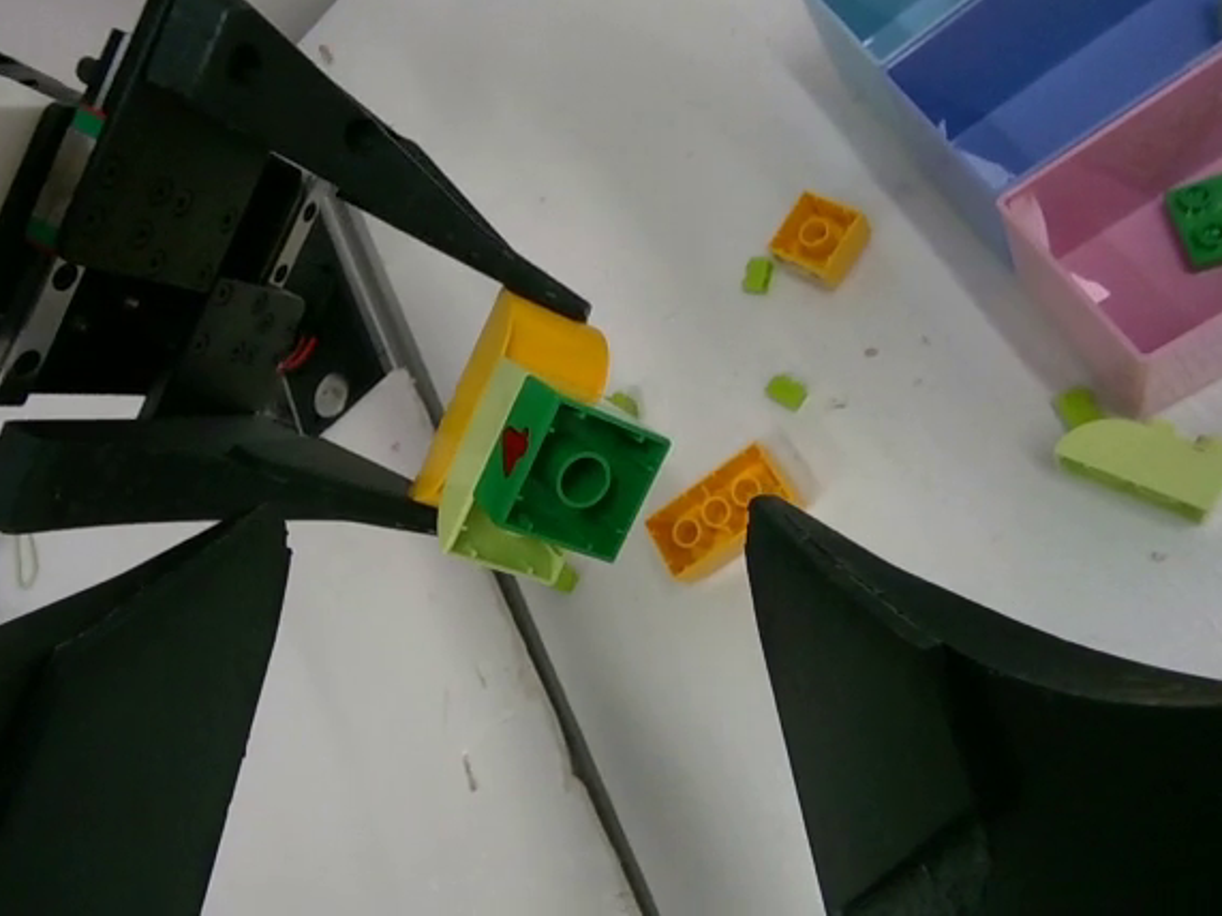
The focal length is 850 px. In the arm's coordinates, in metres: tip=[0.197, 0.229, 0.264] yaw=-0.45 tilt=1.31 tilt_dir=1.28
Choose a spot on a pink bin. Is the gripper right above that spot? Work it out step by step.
Pink bin: pixel (1090, 232)
Going straight down, the gripper lands at: (854, 649)
Error right in the picture ≈ 0.117 m
Error up in the picture ≈ 0.146 m
Picture right, in the arm's axes = (cos(yaw), sin(yaw)) = (cos(-0.45), sin(-0.45)) = (0.900, -0.435)
Picture up, in the arm's axes = (-sin(yaw), cos(yaw)) = (0.435, 0.900)
Move = error right × picture right + error up × picture up = 0.117 × (0.900, -0.435) + 0.146 × (0.435, 0.900) = (0.169, 0.081) m
New position = tip + move = (0.197, 0.229) + (0.169, 0.081) = (0.366, 0.310) m
Length of the move = √(0.169² + 0.081²) = 0.187 m
Lined up (within 0.02 m)? 0.187 ≥ 0.02, so no
